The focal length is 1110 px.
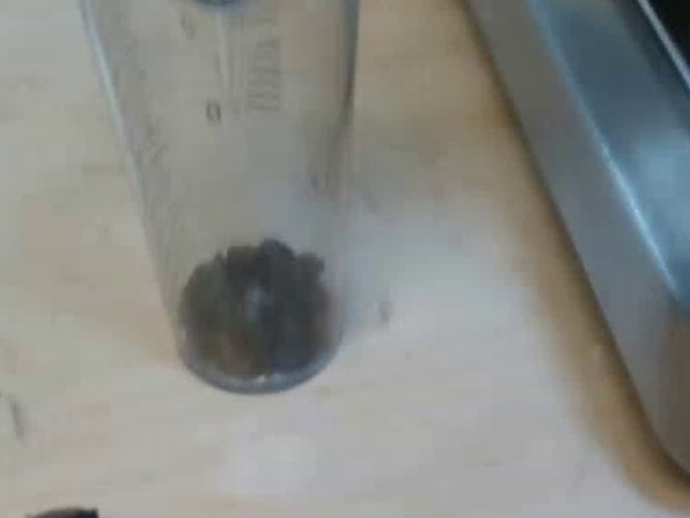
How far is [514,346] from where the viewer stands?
0.270 meters

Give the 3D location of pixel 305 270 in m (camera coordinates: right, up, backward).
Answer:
(-0.008, -0.003, -0.236)

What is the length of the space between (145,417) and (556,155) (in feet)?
0.382

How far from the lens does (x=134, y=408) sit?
0.847 feet

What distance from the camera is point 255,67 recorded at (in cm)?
18.7

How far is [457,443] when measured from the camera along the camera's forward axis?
251 mm

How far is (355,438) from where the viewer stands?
25.2cm

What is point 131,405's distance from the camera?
259 mm

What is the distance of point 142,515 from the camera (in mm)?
239

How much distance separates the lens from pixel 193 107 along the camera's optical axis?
19.3 cm

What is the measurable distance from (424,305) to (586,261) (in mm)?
43

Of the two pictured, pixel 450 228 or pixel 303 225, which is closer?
pixel 303 225

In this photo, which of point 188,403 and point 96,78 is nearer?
point 188,403

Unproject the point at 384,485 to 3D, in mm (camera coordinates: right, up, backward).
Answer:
(9, -50, -244)

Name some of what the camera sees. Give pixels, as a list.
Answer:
- clear measuring glass [230,122]

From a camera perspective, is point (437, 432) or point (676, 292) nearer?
point (676, 292)

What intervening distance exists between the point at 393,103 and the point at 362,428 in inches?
4.59

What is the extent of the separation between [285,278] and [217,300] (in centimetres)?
1.5
